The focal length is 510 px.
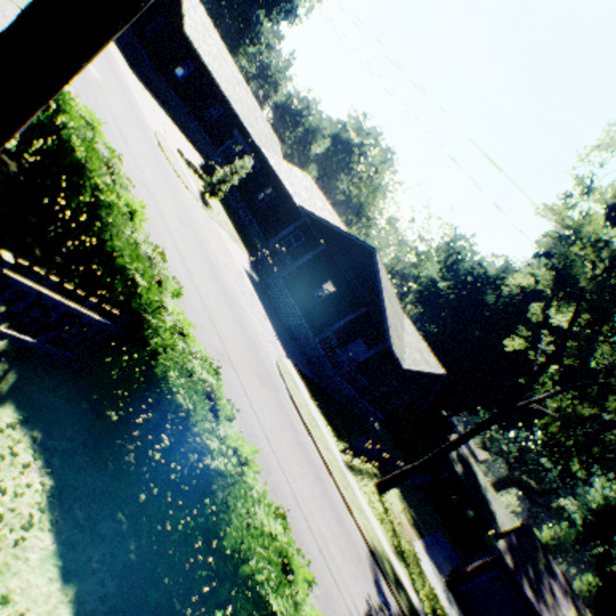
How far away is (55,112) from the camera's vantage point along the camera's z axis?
969 centimetres

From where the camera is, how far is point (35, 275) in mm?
5714

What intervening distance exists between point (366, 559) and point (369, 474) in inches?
397

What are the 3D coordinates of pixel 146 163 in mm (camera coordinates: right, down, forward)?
(-6926, -6013, 21660)

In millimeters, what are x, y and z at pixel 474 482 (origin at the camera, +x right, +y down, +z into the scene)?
(18786, 20197, 58991)

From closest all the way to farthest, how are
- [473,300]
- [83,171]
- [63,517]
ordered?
[63,517], [83,171], [473,300]

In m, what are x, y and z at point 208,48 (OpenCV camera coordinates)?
(-8.32, -20.70, 43.00)

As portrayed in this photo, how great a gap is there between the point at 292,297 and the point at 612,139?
17973mm

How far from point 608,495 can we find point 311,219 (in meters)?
49.0

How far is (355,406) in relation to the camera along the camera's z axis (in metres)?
38.9

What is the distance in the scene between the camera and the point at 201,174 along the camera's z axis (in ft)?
112

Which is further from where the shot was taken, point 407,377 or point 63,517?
point 407,377

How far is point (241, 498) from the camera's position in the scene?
5.90m

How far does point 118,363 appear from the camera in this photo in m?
6.93

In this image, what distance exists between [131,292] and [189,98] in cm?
4147

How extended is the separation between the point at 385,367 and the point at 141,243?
87.1 feet

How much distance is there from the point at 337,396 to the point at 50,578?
2807 cm

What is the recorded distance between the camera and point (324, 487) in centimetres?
1684

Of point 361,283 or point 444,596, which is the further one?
point 361,283

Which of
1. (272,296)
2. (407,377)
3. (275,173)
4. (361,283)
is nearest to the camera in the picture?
(361,283)

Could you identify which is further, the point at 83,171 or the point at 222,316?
the point at 222,316

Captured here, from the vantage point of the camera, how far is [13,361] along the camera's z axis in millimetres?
6329

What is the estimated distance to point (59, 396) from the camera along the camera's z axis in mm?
6769
